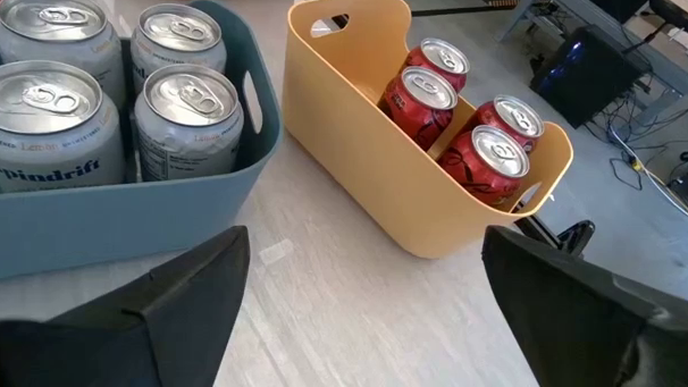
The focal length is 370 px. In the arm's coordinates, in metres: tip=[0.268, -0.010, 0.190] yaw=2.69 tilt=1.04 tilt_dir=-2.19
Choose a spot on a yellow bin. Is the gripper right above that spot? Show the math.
Yellow bin: at (360, 165)
Where the gripper would land: (275, 374)
Gap right in the image ≈ 0.053 m
Gap up in the image ≈ 0.168 m
Image right, in the arm's axes = (cos(yaw), sin(yaw)) = (cos(2.69), sin(2.69)) = (-0.900, 0.436)
Image up, in the arm's axes = (-sin(yaw), cos(yaw)) = (-0.436, -0.900)
Move = gap right · image right + gap up · image up = 0.053 · (-0.900, 0.436) + 0.168 · (-0.436, -0.900) = (-0.121, -0.128) m
Target = tip + move = (0.268, -0.010) + (-0.121, -0.128) = (0.147, -0.138) m
Length of the move = √((-0.121)² + (-0.128)²) = 0.176 m
Lined up (within 0.02 m)? 0.176 ≥ 0.02, so no
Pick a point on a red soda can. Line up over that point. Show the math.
Red soda can: at (436, 56)
Where the gripper would land: (275, 374)
Gap right in the image ≈ 0.113 m
Gap up in the image ≈ 0.267 m
Image right, in the arm's axes = (cos(yaw), sin(yaw)) = (cos(2.69), sin(2.69)) = (-0.900, 0.436)
Image up, in the arm's axes = (-sin(yaw), cos(yaw)) = (-0.436, -0.900)
Move = gap right · image right + gap up · image up = 0.113 · (-0.900, 0.436) + 0.267 · (-0.436, -0.900) = (-0.218, -0.191) m
Target = tip + move = (0.268, -0.010) + (-0.218, -0.191) = (0.050, -0.201) m
Length of the move = √((-0.218)² + (-0.191)²) = 0.290 m
Lined up already (within 0.02 m)? 0.290 ≥ 0.02, so no
